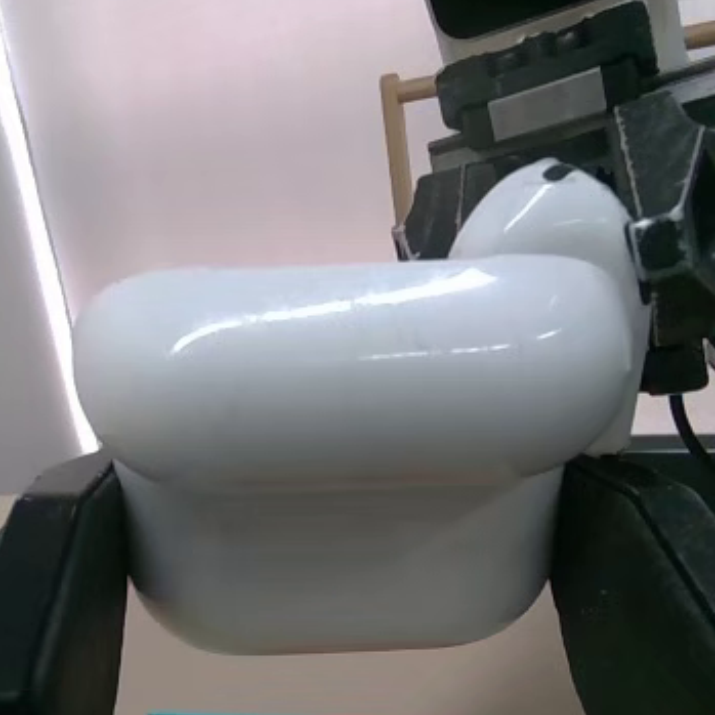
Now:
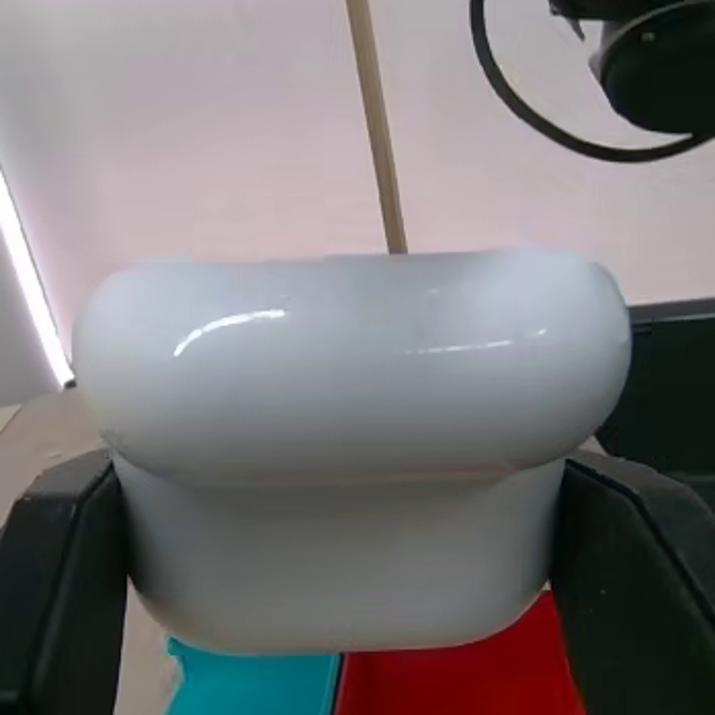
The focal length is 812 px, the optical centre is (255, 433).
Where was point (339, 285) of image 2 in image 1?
moved
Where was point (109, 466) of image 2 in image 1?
on the gripper
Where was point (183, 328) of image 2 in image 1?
moved
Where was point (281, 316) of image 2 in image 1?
moved
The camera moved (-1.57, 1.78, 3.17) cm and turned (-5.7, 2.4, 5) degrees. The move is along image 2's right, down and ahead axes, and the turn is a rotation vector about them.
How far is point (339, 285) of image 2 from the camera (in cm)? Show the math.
In image 1: it moved, so can't triangulate
Depth ≈ 7.6 cm
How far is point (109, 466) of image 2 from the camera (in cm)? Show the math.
In image 1: it moves with the camera, so can't triangulate
Depth ≈ 9.2 cm
